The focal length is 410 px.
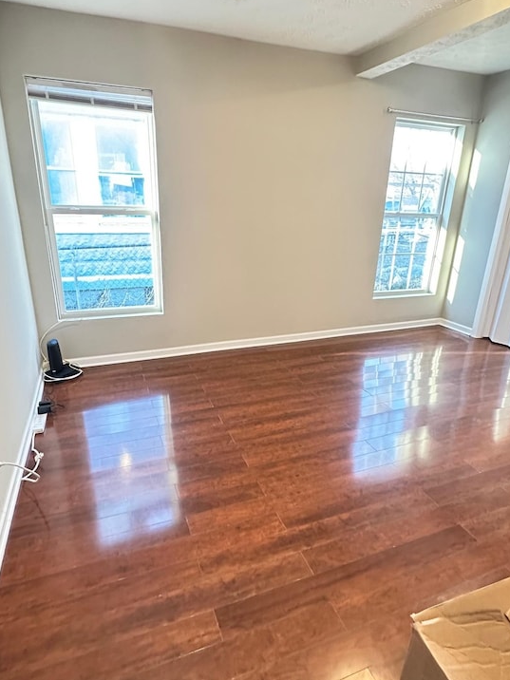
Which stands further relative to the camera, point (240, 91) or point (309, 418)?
point (240, 91)

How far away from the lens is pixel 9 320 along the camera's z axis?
2263 millimetres

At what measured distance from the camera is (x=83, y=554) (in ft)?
5.45

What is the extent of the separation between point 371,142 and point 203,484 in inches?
133

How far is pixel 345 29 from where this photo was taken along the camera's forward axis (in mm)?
2945

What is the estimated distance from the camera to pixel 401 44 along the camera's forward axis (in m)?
3.00

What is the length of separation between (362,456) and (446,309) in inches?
120

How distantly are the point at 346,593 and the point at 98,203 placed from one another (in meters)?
3.04

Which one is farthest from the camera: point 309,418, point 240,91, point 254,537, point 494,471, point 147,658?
point 240,91

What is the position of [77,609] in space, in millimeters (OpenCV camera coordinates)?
(-631, 958, 1436)

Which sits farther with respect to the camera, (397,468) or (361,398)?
(361,398)

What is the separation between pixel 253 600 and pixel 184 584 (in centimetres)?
27

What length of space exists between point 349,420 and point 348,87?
2.87 meters

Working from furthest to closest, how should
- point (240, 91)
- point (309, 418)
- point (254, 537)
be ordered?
point (240, 91) → point (309, 418) → point (254, 537)

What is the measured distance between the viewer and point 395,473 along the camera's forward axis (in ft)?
7.21

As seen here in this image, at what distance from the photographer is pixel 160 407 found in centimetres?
282

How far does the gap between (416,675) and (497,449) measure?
1.76 metres

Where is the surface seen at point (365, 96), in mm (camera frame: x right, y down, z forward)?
(980, -2159, 3664)

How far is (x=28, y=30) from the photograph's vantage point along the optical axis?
267 cm

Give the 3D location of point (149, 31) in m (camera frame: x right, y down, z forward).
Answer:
(-0.74, -2.17, 2.92)

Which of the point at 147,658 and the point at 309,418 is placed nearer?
the point at 147,658

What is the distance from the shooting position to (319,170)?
3722 mm

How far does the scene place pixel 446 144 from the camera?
4.26m
